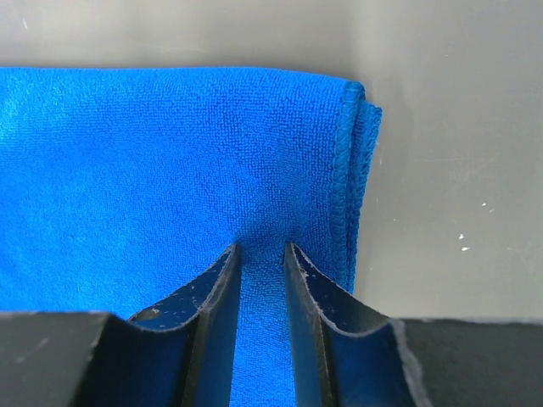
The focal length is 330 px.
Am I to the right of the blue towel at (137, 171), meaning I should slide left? yes
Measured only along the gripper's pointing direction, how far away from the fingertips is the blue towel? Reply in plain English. The blue towel: 0.029 m.
